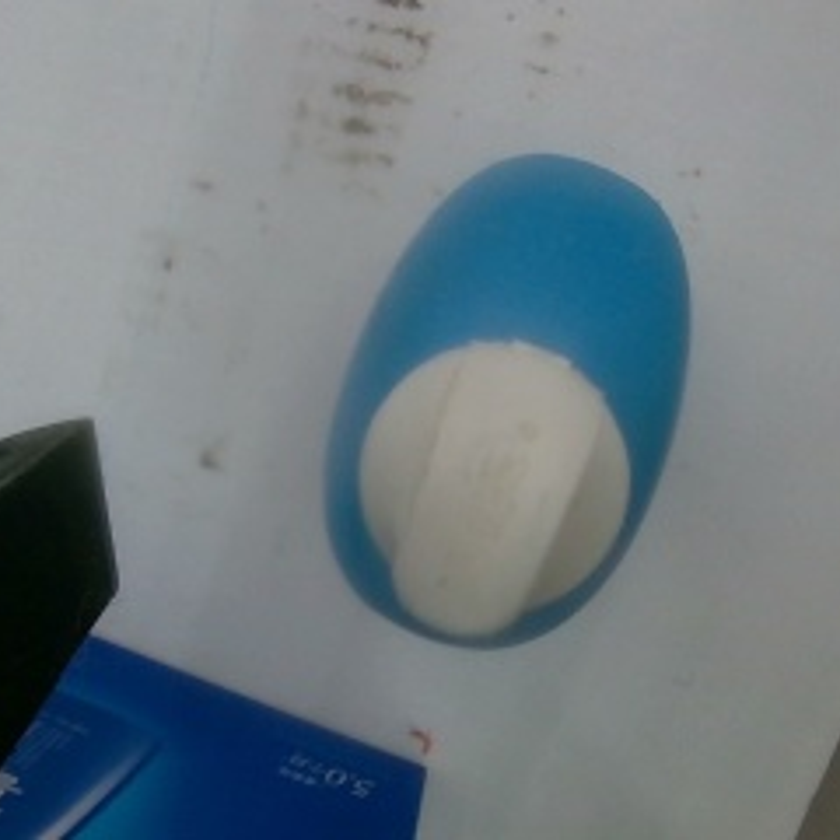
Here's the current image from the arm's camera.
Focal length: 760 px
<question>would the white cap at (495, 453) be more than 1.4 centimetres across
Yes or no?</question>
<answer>Yes</answer>
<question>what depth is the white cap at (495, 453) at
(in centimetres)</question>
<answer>That's 8.6 centimetres.</answer>
